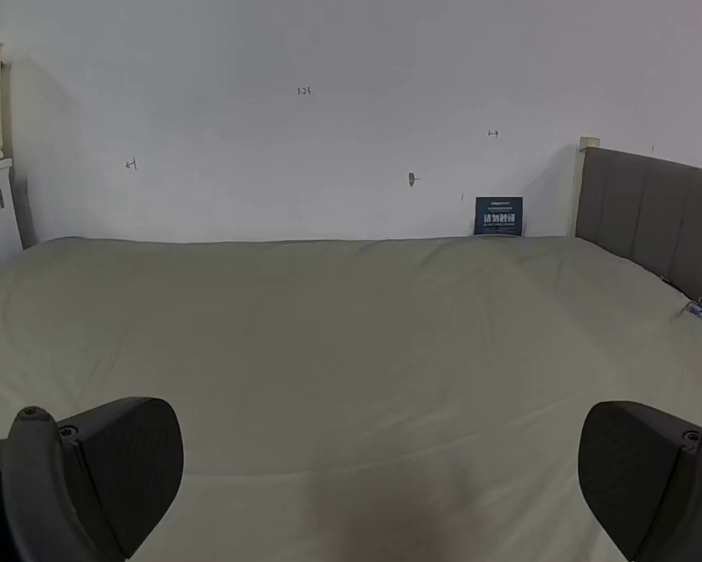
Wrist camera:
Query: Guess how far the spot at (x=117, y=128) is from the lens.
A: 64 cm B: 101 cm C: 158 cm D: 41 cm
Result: B
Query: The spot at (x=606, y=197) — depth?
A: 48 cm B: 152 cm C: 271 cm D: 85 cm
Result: D
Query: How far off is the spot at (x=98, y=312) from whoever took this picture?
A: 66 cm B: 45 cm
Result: A
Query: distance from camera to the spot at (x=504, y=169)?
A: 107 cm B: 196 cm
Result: A
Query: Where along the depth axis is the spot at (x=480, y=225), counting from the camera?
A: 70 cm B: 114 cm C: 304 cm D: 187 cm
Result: B
